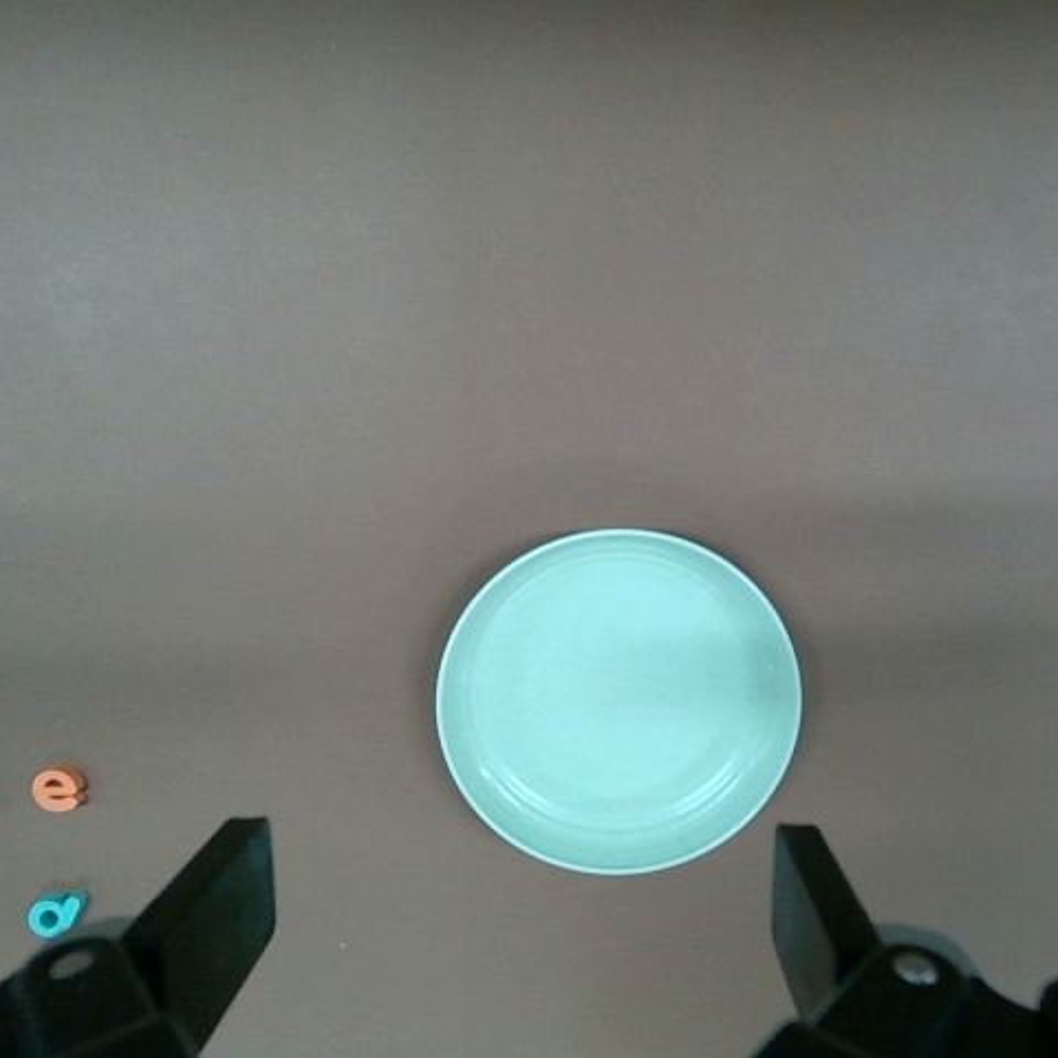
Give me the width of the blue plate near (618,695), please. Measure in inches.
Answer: 7.8 in or so.
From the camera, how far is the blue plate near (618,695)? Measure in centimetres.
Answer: Roughly 48.3 cm.
